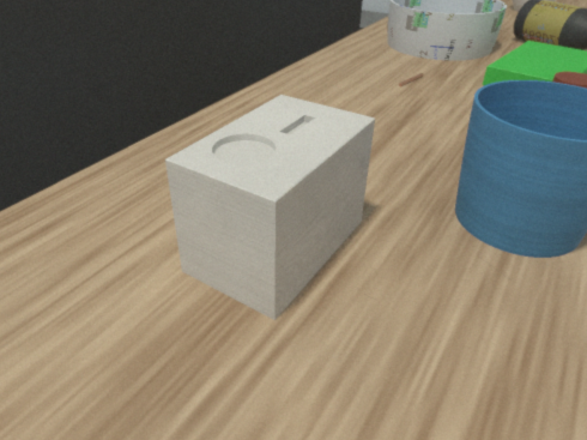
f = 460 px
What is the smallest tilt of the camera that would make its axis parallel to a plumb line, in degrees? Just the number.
53
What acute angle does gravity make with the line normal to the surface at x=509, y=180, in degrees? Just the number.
86
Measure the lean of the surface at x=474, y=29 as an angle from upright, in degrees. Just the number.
2
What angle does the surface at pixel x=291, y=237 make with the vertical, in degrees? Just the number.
0
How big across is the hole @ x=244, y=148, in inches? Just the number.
1.2
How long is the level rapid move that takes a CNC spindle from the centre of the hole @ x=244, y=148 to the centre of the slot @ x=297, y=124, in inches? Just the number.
1.5
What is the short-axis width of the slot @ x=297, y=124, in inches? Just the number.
0.3
